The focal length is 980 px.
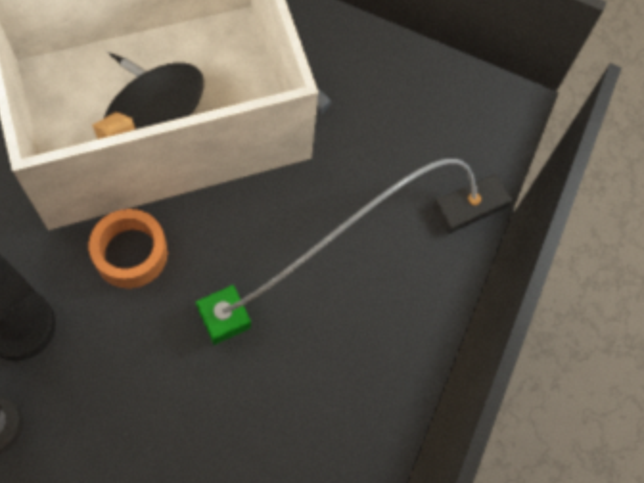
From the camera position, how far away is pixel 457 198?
4.842 ft

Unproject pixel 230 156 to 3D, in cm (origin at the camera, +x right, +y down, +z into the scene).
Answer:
(-13.1, -12.4, 141.9)

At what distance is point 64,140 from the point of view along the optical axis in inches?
59.29

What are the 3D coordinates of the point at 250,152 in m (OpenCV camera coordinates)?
(-0.104, -0.130, 1.427)

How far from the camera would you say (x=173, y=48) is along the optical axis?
1.567 meters

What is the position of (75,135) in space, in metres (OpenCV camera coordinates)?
(-0.373, -0.163, 1.510)

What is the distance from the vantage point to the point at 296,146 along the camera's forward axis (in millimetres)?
1460

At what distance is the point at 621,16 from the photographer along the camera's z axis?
2746mm

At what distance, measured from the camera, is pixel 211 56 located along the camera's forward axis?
61.66 inches

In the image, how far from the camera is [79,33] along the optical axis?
1.528m

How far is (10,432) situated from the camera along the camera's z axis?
1.334m

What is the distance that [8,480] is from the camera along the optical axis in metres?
1.349
